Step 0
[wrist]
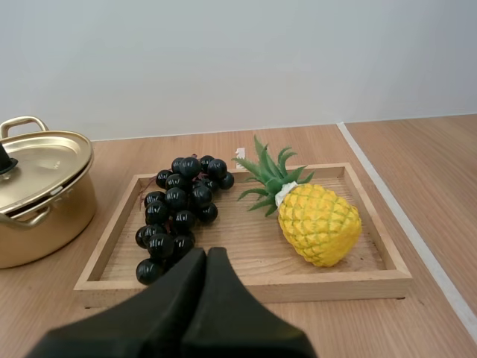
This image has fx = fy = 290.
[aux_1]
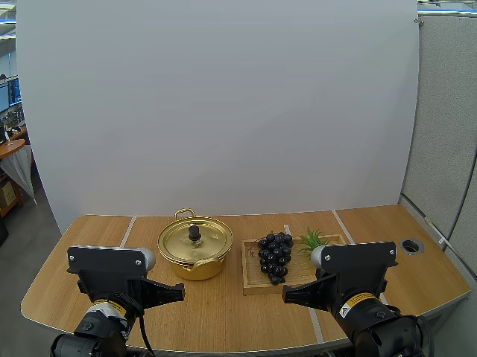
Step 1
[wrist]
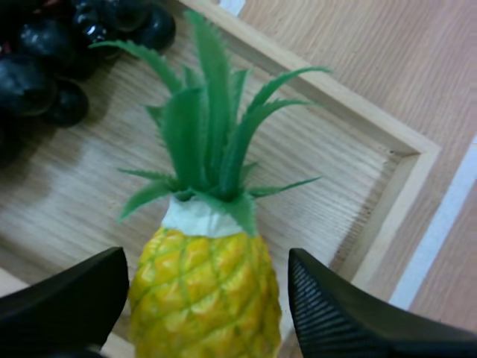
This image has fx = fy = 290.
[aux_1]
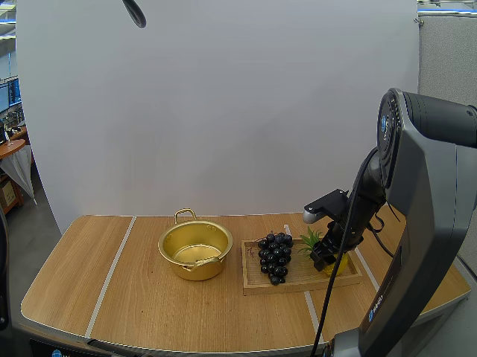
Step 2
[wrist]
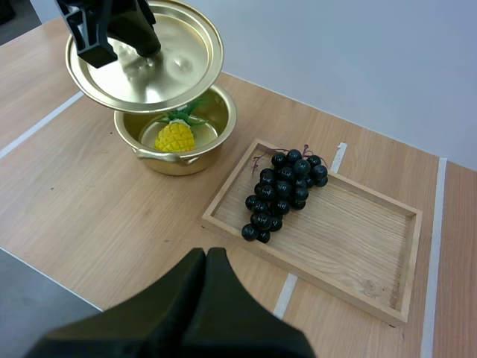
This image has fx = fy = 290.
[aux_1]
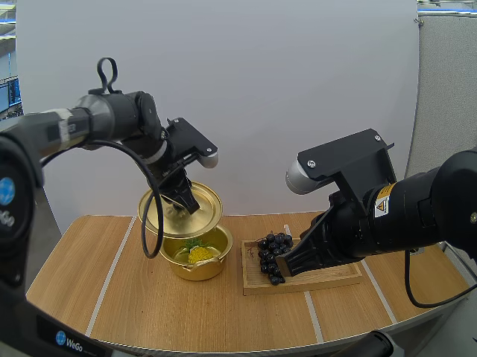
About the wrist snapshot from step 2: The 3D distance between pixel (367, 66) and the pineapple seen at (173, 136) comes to 0.31 metres.
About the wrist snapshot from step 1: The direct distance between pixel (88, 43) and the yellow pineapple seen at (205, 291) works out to 0.11 metres.
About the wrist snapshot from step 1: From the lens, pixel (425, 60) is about 0.16 metres away.
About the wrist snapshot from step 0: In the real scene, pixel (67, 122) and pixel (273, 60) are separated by 0.35 metres, point to point.
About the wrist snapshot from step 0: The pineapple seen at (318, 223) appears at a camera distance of 0.22 metres.
